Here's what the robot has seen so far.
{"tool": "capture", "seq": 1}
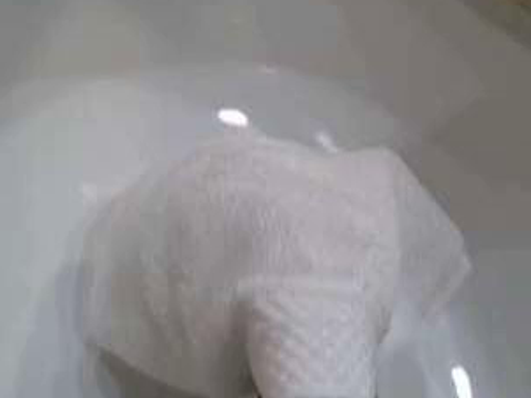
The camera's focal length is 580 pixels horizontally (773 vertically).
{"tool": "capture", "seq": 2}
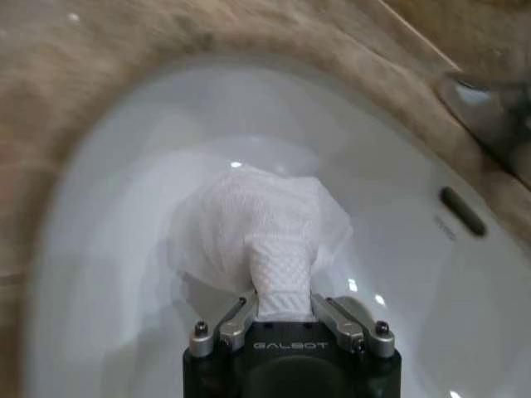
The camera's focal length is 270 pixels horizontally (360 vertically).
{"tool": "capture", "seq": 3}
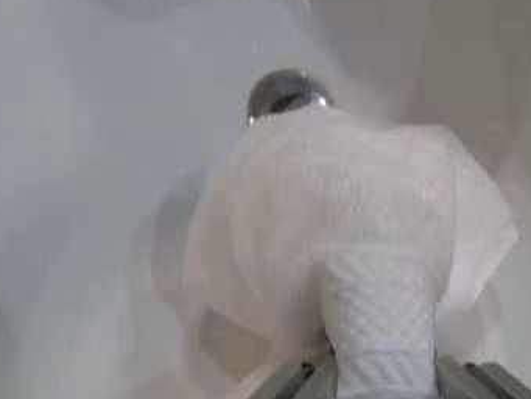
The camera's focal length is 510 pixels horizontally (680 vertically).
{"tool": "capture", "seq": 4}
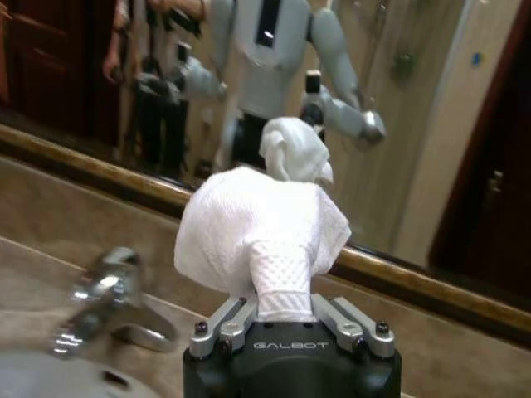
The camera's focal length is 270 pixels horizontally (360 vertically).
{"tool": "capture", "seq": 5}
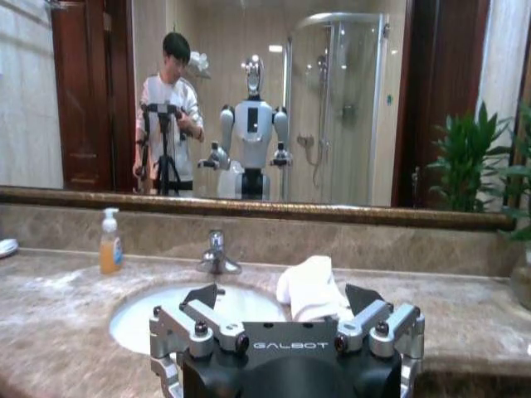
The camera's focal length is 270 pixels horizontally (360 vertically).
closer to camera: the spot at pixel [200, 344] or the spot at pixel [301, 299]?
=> the spot at pixel [200, 344]
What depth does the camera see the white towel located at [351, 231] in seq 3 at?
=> 17 cm
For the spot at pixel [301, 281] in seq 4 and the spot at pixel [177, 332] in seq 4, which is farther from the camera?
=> the spot at pixel [177, 332] in seq 4
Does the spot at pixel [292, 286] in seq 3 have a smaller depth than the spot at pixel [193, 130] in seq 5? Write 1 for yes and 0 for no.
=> 1
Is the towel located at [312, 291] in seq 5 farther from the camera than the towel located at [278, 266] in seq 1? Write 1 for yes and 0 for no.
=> 1
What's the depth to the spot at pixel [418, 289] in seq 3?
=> 16 cm
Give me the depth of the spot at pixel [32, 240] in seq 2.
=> 16 cm
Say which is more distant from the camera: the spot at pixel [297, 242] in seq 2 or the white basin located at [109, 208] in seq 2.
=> the white basin located at [109, 208] in seq 2
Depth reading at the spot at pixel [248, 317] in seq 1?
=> 17 cm
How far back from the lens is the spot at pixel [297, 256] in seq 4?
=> 16 cm
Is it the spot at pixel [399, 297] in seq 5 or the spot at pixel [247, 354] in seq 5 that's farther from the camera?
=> the spot at pixel [399, 297] in seq 5
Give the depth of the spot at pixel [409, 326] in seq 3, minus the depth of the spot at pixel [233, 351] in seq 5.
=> 4 cm
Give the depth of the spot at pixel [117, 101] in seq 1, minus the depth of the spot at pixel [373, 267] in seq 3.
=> 11 cm
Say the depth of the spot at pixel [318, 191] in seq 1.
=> 19 cm
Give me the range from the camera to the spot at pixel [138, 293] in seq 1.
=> 20 cm
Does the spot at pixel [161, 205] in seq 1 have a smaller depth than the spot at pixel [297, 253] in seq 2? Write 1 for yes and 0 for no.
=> 0
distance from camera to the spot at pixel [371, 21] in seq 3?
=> 33 cm
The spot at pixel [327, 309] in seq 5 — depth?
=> 57 cm
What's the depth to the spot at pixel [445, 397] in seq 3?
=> 14 cm
